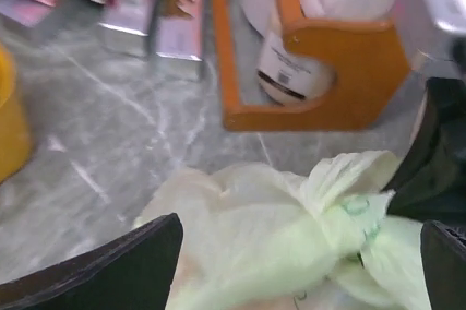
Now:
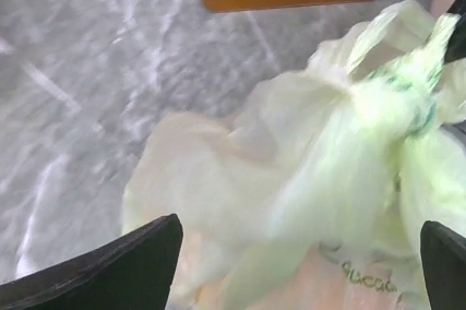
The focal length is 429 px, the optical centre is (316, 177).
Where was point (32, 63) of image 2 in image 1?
[78, 161]
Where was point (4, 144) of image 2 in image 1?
[43, 225]
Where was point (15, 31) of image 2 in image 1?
[70, 134]
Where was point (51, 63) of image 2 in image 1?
[94, 162]
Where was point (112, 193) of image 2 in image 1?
hidden
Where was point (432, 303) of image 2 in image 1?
on the gripper
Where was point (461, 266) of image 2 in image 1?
on the gripper
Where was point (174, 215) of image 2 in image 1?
on the gripper
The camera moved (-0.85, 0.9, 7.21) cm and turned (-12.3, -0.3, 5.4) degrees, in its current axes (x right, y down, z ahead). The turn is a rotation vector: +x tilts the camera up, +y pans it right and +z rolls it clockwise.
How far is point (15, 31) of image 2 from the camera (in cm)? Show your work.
Match in image 1: (70, 134)
Lens distortion: small
Without the rotation = (70, 134) rotated by (12.3, 0.3, -5.4) degrees = (56, 63)
Shift in x = 56 - 15 = 41 px
Pixels from centre = 56 - 316 = -260 px
Depth = (focal length * move right - pixels from centre * move ahead) / shift = (429 * (-0.85) - (-260) * 7.21) / 41 = (-364.65 - (-1874.6)) / 41 = 1509.95 / 41 = 36.8 cm
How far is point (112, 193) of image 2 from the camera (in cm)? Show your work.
Match in image 1: hidden, so can't triangulate
Estimated depth ~ 34.3 cm
